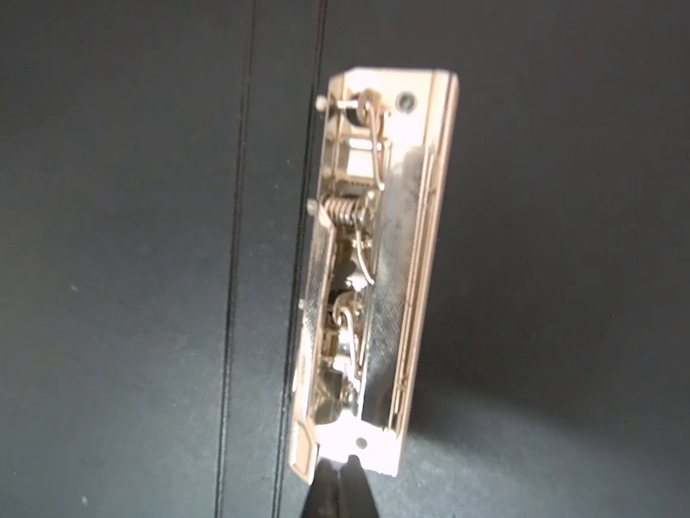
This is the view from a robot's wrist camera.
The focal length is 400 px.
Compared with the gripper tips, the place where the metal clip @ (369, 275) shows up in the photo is higher.
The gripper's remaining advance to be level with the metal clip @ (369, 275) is 2.8cm.
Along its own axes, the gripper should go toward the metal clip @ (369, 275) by 1.0cm right and 3.7cm up.
